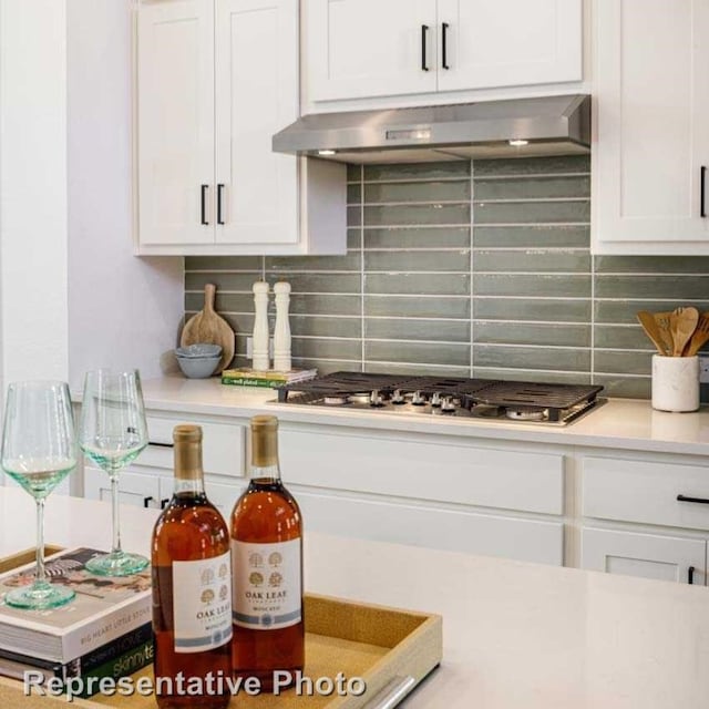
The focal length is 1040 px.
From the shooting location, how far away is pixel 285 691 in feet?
3.28

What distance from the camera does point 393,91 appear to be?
3.00m

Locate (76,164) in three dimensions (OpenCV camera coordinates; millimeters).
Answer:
(-886, -607, 3320)

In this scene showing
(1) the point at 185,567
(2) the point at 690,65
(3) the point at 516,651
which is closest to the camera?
(1) the point at 185,567

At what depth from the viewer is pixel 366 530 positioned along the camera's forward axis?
284cm

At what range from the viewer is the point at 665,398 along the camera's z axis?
2836mm

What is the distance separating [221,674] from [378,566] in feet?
1.82

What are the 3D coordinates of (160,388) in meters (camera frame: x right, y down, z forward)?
(-0.64, 0.11, 3.40)

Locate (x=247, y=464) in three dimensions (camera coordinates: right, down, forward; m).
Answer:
(-0.31, 0.32, 3.04)

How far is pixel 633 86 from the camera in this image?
8.92 feet

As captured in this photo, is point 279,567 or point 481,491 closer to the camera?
point 279,567

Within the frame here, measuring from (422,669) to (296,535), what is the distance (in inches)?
9.1

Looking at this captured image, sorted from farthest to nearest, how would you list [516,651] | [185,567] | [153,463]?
[153,463], [516,651], [185,567]

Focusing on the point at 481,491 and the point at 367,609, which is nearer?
the point at 367,609

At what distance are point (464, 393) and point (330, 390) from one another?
41 centimetres

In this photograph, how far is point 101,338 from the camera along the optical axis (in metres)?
3.45

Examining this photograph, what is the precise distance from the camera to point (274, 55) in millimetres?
3205

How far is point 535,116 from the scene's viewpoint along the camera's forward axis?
8.79ft

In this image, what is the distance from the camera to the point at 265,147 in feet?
10.7

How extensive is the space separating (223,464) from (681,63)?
167 centimetres

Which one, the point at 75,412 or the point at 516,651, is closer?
the point at 516,651

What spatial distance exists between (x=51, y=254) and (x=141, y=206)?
1.16ft

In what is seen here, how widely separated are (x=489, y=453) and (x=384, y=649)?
5.09ft
